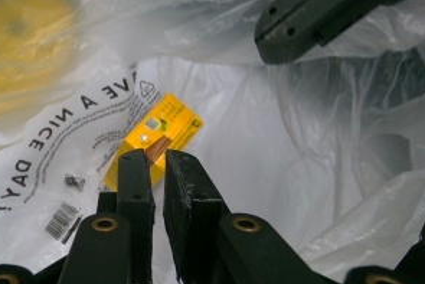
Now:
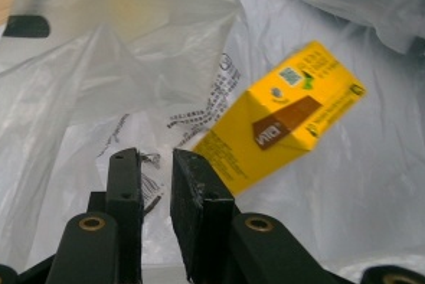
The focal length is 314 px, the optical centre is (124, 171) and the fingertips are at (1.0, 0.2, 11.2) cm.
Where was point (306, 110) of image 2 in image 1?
[162, 145]
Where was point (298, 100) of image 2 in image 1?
[157, 139]
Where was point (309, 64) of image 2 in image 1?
[163, 112]
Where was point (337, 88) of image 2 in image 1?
[182, 126]
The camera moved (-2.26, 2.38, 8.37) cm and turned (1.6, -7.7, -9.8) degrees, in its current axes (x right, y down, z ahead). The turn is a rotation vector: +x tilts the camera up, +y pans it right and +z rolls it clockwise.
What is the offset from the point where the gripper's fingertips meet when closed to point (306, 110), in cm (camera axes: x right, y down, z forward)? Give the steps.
Match in image 1: (162, 145)
Lens distortion: small
With the camera's turn undone = (162, 145) rotated by (-1.6, 7.7, 9.8) degrees = (209, 164)
Shift in x = 209 − 306 = -97 px
Pixels from centre = 209 − 124 = 85 px
Depth = (focal length × move right − pixels from centre × move ahead) / shift = (314 × (-2.26) − 85 × 8.37) / (-97) = (-709.64 − 711.45) / (-97) = -1421.09 / (-97) = 14.7 cm
Right of the camera ≈ 8.7 cm
Down from the camera ≈ -2.9 cm
Offset = (right, down, depth) − fingertips = (8.7, -2.9, 14.7) − (1.0, 0.2, 11.2) = (7.7, -3.1, 3.5) cm
Between the fingers? no
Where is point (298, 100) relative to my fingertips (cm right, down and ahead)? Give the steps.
Match in image 1: (157, 139)
Lens distortion: small
With the camera's turn undone = (157, 139) rotated by (-1.6, 7.7, 9.8) degrees = (205, 157)
Shift in x = 205 − 298 = -93 px
Pixels from centre = 205 − 124 = 81 px
Depth = (focal length × move right − pixels from centre × move ahead) / shift = (314 × (-2.26) − 81 × 8.37) / (-93) = (-709.64 − 677.97) / (-93) = -1387.61 / (-93) = 14.9 cm
Right of the camera = (x − centre x) × depth / focal length = (298 − 124) × 14.9 / 314 = 8.3 cm
Down from the camera = (y − centre y) × depth / focal length = (100 − 171) × 14.9 / 314 = -3.4 cm
Offset = (right, down, depth) − fingertips = (8.3, -3.4, 14.9) − (1.0, 0.2, 11.2) = (7.3, -3.6, 3.7) cm
Between the fingers? no
